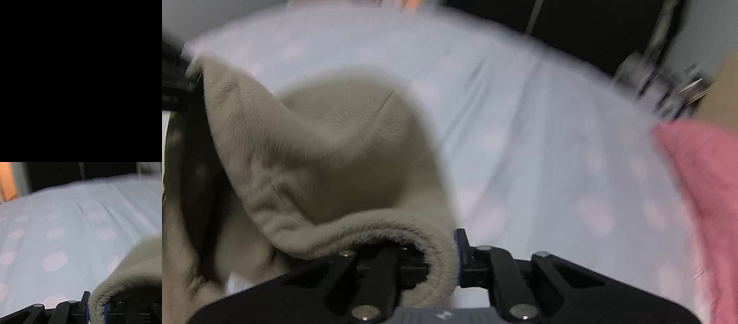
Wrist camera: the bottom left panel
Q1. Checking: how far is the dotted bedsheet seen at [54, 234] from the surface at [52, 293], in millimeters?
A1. 269mm

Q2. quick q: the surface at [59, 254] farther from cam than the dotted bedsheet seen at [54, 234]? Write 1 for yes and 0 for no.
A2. 0

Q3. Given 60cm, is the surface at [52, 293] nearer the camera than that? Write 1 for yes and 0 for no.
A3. 1

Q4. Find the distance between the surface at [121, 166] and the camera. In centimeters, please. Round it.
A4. 204cm

